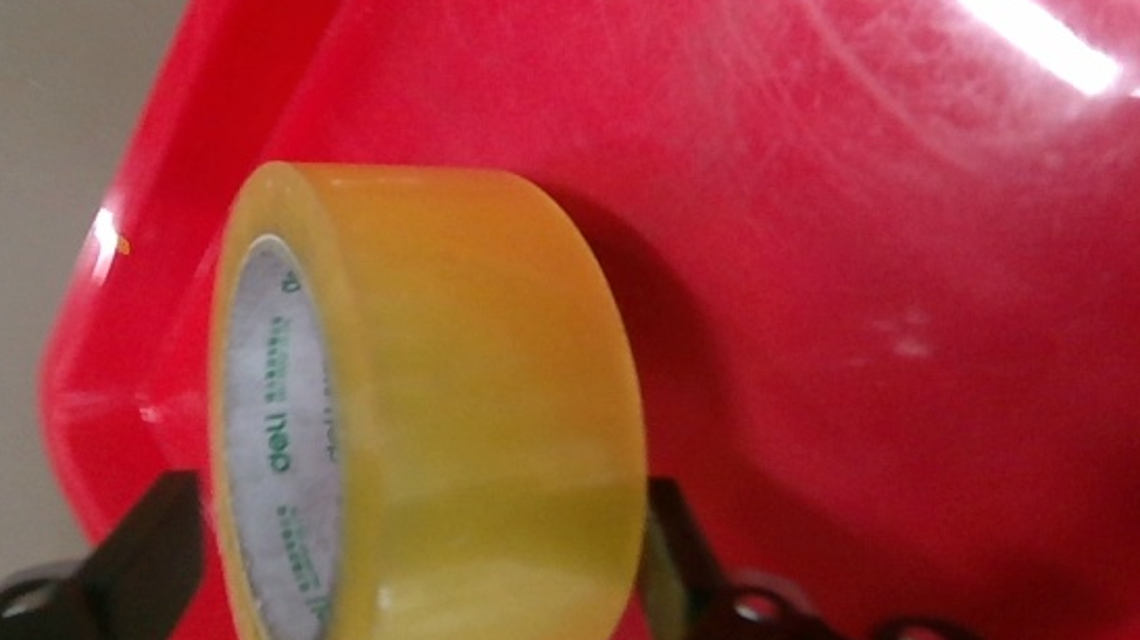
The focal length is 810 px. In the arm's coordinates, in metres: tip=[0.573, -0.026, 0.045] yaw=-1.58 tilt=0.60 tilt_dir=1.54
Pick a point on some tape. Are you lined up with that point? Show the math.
Tape: at (455, 436)
Spot straight below the gripper: (534, 431)
Error right in the picture ≈ 0.032 m (as if seen from straight overhead; perspective puts the point's pixel left of the landing spot)
Error up in the picture ≈ 0.031 m
Picture right, in the arm's axes = (cos(yaw), sin(yaw)) = (cos(-1.58), sin(-1.58)) = (-0.009, -1.000)
Picture up, in the arm's axes = (-sin(yaw), cos(yaw)) = (1.000, -0.009)
Move = error right × picture right + error up × picture up = 0.032 × (-0.009, -1.000) + 0.031 × (1.000, -0.009) = (0.031, -0.032) m
Target = tip + move = (0.573, -0.026) + (0.031, -0.032) = (0.604, -0.058) m
Length of the move = √(0.031² + (-0.032)²) = 0.045 m
Lined up (within 0.02 m)? 0.045 ≥ 0.02, so no
